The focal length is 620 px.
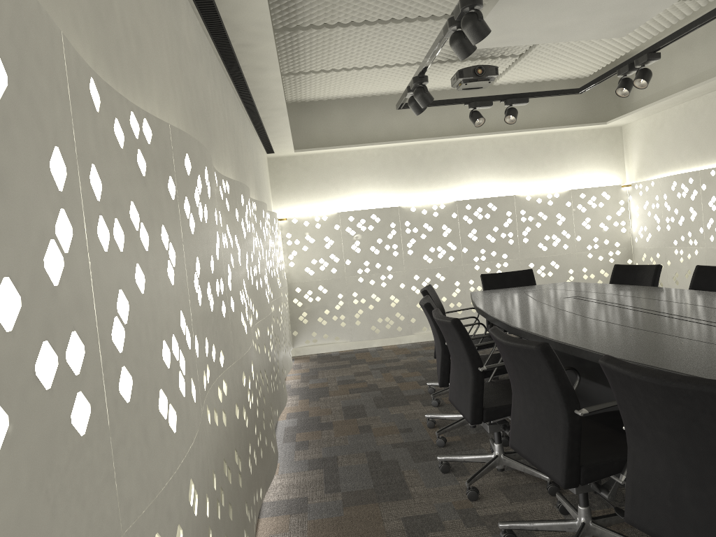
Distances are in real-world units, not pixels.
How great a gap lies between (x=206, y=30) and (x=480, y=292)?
2.65 m

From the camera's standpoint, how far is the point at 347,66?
4924 millimetres

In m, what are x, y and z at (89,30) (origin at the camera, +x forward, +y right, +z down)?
(1.08, -0.47, -0.42)

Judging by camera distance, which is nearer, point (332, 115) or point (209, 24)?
point (209, 24)

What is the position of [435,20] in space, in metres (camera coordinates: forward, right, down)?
(4.06, 0.51, -1.62)

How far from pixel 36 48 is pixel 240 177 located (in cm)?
277

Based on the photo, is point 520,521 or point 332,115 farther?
point 332,115

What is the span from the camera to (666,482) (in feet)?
4.82

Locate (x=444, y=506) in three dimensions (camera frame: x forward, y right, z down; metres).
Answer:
(2.52, 0.35, 0.97)

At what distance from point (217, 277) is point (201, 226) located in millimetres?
282

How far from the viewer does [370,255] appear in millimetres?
6212

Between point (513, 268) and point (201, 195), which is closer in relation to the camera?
point (201, 195)

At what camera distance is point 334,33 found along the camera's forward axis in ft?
13.5

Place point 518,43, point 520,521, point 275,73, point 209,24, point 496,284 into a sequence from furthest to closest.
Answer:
point 496,284 > point 518,43 > point 275,73 > point 209,24 > point 520,521

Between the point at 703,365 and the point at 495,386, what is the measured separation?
3.75 feet

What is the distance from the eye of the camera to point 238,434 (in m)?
1.93

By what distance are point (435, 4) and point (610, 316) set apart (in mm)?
2187

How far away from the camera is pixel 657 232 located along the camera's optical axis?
19.3 feet

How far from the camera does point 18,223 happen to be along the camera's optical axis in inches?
23.6

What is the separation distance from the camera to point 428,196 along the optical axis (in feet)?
20.9

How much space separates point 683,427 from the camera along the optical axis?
4.50ft

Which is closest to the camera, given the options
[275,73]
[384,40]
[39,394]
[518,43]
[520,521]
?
[39,394]

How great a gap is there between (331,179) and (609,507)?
4495mm
